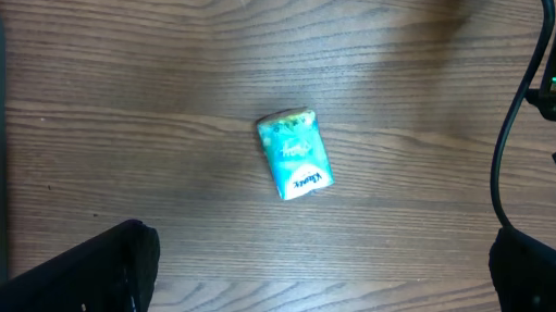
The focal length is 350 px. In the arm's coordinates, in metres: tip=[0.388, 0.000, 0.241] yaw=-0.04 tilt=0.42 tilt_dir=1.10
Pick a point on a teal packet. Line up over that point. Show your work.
Teal packet: pixel (289, 133)
Where the gripper would land: (273, 137)
Gap right in the image ≈ 0.014 m
Gap up in the image ≈ 0.005 m
Image right, in the arm's axes = (cos(yaw), sin(yaw)) = (cos(-0.04), sin(-0.04)) = (0.999, -0.040)
Image up, in the arm's axes = (-sin(yaw), cos(yaw)) = (0.040, 0.999)
Move = gap right × image right + gap up × image up = 0.014 × (0.999, -0.040) + 0.005 × (0.040, 0.999) = (0.014, 0.004) m
Target = tip + move = (0.388, 0.000) + (0.014, 0.004) = (0.402, 0.004) m
Distance to move = √(0.014² + 0.004²) = 0.015 m
Lined up to begin with (within 0.02 m)? 0.015 < 0.02, so yes
